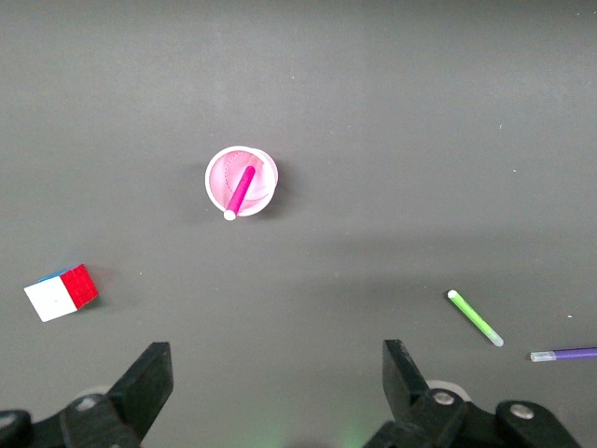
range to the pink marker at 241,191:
19 inches
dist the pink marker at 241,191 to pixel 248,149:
2 inches
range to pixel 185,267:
23 inches
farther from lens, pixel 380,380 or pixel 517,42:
Pixel 380,380
